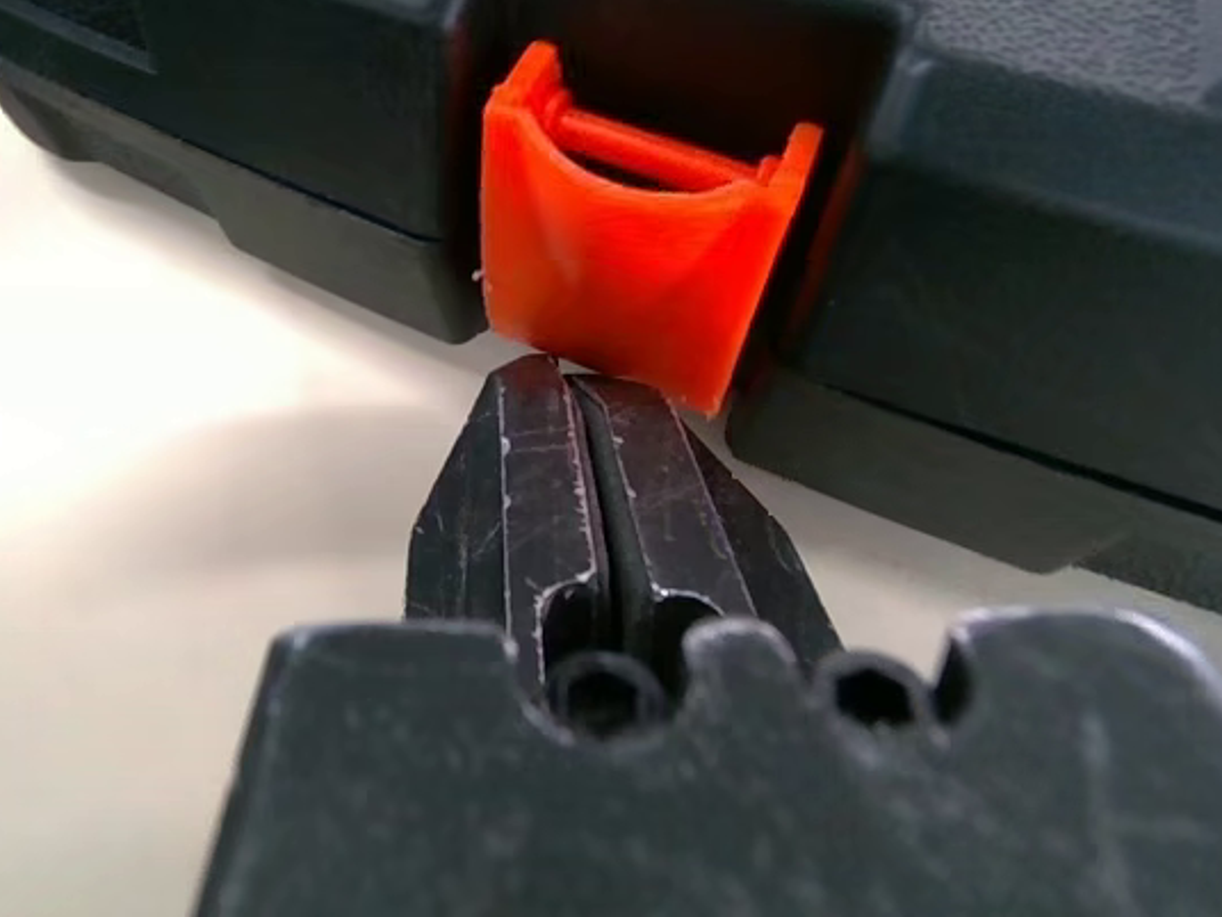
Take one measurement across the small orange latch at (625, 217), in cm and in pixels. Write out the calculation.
Real size ≈ 2.6 cm
Edge pixels: (480, 160), (771, 274)
Size in pixels = √((771 - 480)² + (274 - 160)²) = 313 px
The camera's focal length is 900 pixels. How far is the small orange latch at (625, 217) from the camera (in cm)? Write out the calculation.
Depth = focal length × real size / size in pixels = 900 × 2.6 / 313 = 7.5 cm
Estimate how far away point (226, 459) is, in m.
0.117
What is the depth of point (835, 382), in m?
0.081
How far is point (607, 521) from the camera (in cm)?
6.7
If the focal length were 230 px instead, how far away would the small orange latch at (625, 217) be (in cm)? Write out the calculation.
Depth = focal length × real size / size in pixels = 230 × 2.6 / 313 = 1.9 cm
